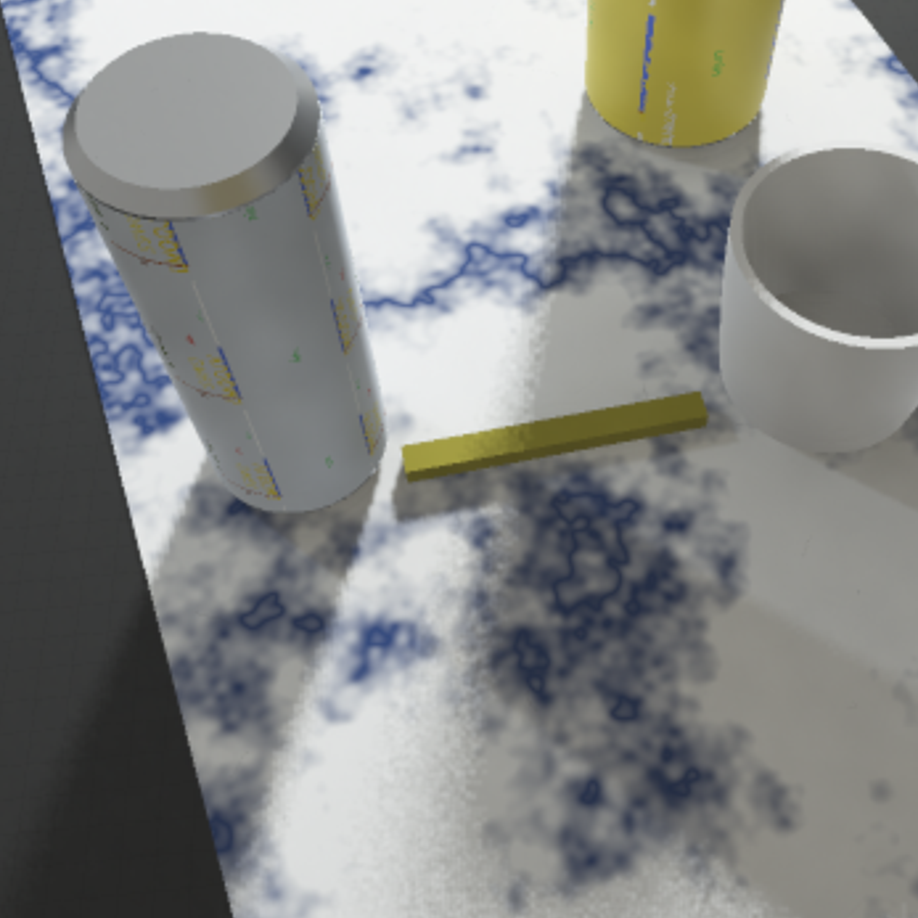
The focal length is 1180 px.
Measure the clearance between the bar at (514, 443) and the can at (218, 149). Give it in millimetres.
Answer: 5 mm
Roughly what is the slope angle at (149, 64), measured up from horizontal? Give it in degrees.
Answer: 0°
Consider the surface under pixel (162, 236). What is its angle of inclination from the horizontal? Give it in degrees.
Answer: 90°
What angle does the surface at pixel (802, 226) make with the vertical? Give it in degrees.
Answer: 5°
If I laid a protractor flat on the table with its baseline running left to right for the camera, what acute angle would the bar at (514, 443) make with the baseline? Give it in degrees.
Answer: 10°
